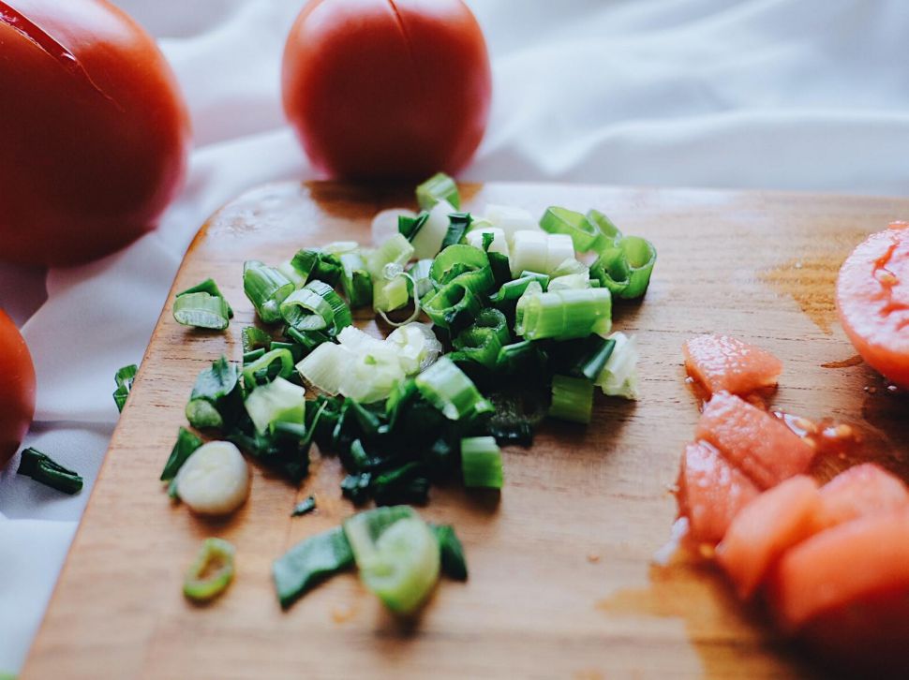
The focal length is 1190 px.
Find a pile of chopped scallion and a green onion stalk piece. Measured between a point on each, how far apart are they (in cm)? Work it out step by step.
Pile of chopped scallion: pixel (429, 369), depth ≈ 32.6 cm
Green onion stalk piece: pixel (394, 555), depth ≈ 29.1 cm
Gap in the image plane ≈ 4.5 cm
Depth gap = 32.6 − 29.1 = 3.5 cm
Straight-line distance = √(gap in the image plane² + depth gap²) = √(4.5² + 3.5²) = 5.7 cm
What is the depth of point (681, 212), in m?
0.395
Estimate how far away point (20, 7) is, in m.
0.353
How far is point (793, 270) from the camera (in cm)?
37.3
